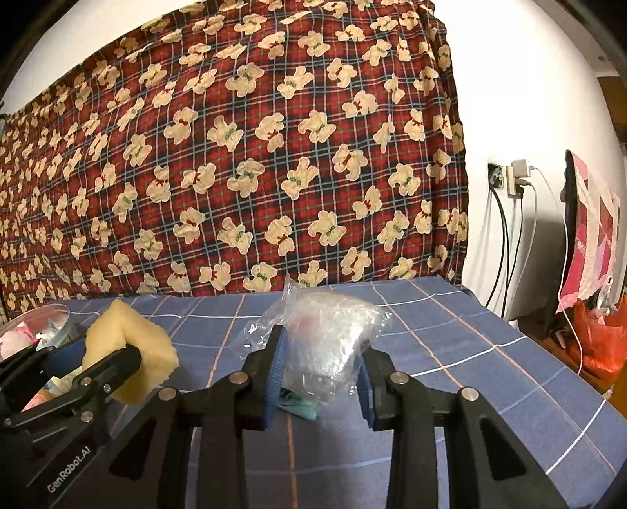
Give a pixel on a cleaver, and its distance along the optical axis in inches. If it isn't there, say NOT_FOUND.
NOT_FOUND
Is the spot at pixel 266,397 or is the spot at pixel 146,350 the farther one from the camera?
the spot at pixel 146,350
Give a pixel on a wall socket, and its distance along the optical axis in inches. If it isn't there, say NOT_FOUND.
509,179, 19.6 inches
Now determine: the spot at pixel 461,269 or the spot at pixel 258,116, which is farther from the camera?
the spot at pixel 461,269
